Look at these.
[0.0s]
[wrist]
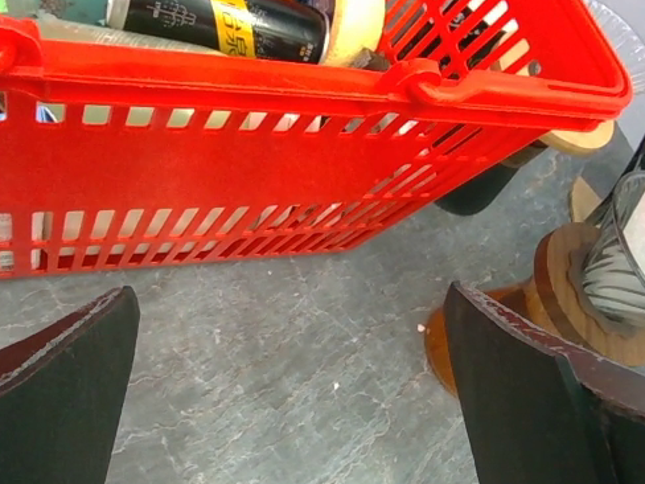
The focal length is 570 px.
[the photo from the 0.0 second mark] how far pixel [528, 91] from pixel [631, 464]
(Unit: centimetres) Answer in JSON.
{"result_cm": 20.6}

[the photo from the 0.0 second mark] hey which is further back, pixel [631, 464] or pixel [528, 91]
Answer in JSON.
{"result": "pixel [528, 91]"}

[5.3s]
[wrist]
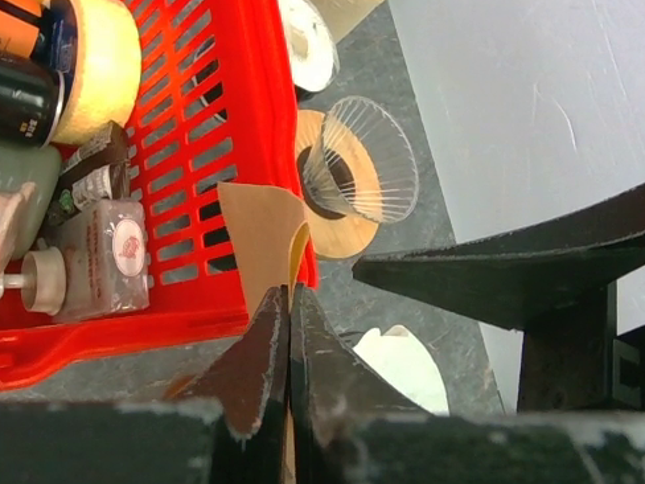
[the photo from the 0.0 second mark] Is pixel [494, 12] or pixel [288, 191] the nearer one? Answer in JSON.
{"result": "pixel [288, 191]"}

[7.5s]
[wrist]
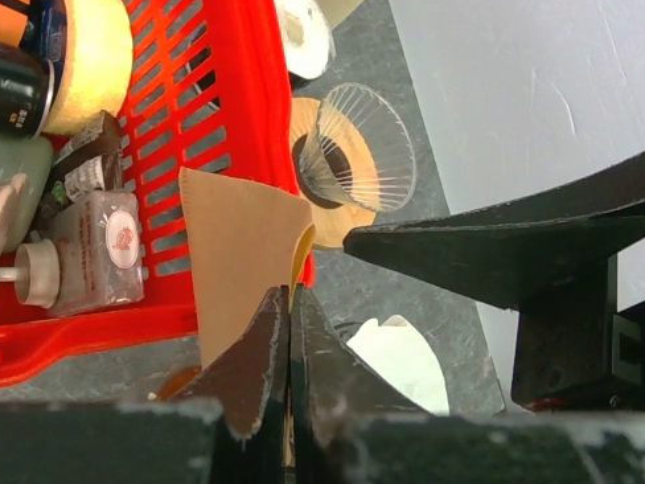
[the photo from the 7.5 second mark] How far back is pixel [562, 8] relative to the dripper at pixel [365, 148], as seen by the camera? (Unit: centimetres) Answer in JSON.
{"result_cm": 24.9}

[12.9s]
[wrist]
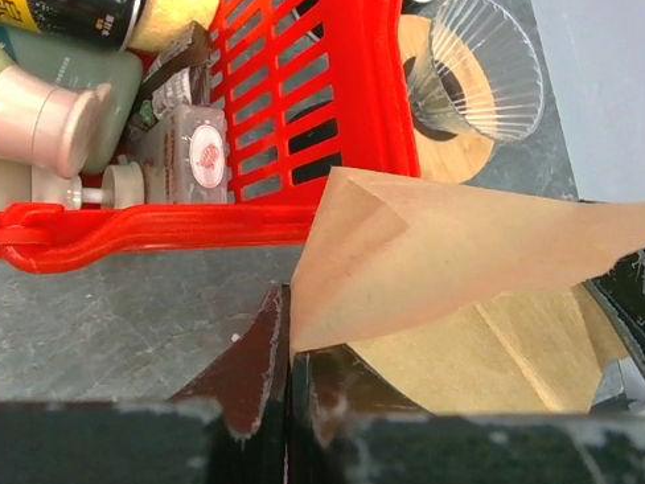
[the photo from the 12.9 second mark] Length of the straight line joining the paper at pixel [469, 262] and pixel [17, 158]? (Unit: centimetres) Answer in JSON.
{"result_cm": 23.8}

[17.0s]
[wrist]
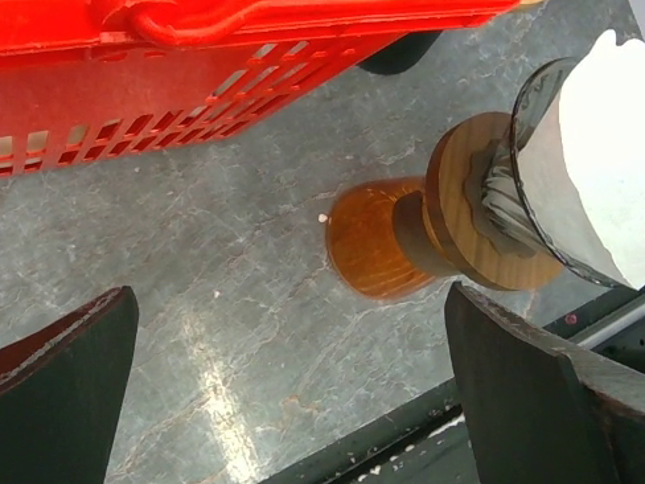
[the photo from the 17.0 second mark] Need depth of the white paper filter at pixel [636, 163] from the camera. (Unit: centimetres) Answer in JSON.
{"result_cm": 24.7}

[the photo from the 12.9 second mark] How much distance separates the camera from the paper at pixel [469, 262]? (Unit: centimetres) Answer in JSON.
{"result_cm": 13.2}

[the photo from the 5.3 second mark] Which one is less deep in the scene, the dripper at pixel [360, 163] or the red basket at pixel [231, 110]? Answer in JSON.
{"result": "red basket"}

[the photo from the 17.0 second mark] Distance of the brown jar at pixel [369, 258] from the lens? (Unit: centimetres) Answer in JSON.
{"result_cm": 38.6}

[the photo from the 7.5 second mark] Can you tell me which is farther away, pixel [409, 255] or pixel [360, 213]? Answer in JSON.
{"result": "pixel [360, 213]"}

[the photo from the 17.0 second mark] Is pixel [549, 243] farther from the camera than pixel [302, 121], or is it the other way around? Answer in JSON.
{"result": "pixel [302, 121]"}

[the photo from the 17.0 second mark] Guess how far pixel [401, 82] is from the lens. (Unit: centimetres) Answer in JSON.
{"result_cm": 47.8}

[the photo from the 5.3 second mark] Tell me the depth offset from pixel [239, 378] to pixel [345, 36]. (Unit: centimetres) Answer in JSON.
{"result_cm": 59.9}

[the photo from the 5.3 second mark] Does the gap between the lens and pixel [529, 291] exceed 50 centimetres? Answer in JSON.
{"result": false}

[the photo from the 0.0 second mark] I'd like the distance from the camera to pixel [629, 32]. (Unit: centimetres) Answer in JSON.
{"result_cm": 45.6}

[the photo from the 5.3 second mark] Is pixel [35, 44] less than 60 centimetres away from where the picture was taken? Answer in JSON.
{"result": true}

